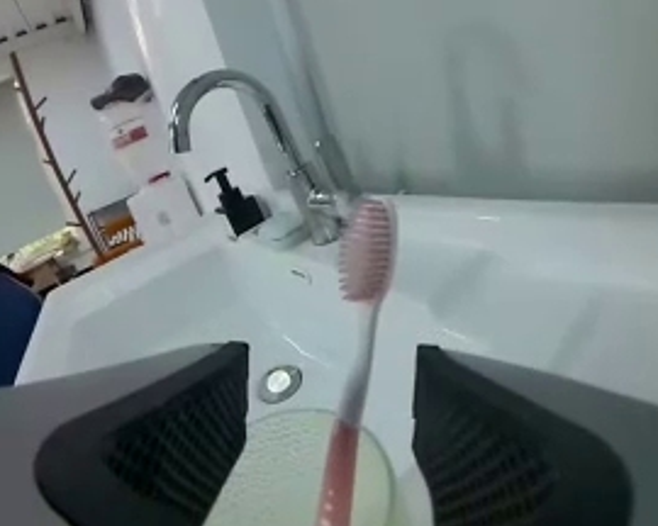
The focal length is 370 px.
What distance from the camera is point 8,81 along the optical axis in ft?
10.24

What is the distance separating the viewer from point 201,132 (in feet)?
3.38

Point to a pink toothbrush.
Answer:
(352,381)

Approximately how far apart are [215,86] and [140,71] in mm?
1562

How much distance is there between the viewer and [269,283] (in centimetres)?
59.9

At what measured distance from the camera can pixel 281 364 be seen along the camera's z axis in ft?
1.81

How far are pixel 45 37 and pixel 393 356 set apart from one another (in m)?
4.94

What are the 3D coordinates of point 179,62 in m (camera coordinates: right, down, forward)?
(-0.429, -0.541, 0.881)

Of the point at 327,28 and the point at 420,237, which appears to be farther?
the point at 327,28

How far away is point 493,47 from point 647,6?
0.589ft

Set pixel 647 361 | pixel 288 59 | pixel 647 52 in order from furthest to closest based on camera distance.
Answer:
1. pixel 288 59
2. pixel 647 52
3. pixel 647 361

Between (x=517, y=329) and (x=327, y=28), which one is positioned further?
(x=327, y=28)

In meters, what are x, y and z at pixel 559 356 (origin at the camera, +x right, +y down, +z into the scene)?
(0.156, 0.071, 0.235)

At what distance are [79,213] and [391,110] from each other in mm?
1677

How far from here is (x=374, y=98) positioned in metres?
0.58

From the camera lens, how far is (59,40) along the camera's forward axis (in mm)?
3136

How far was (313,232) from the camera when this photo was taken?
1.690 feet

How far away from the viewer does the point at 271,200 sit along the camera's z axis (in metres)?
0.71
